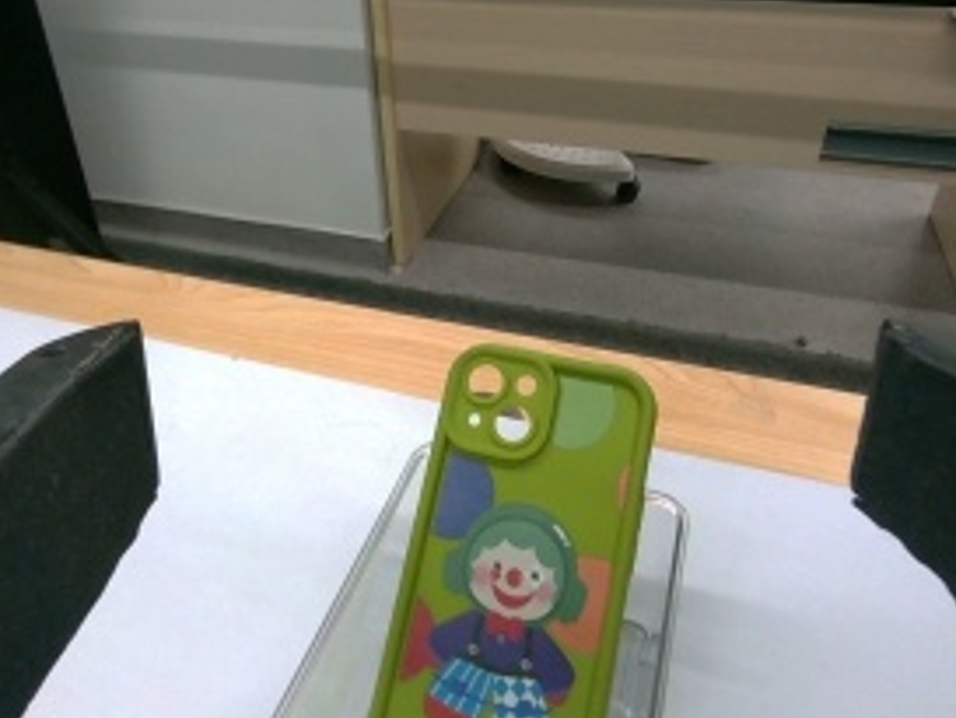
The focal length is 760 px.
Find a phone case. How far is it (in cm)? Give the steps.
Position in the image: (502, 642)
Opposite edges: (416, 528), (630, 565)
Size in the image = √((630 - 416)² + (565 - 528)²) = 217 px
Real size ≈ 7.4 cm
Depth = focal length × real size / size in the image = 760 × 7.4 / 217 = 25.9 cm
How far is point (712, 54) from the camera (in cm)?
125.8
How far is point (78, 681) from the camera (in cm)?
29.3
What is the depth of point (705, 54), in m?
1.26
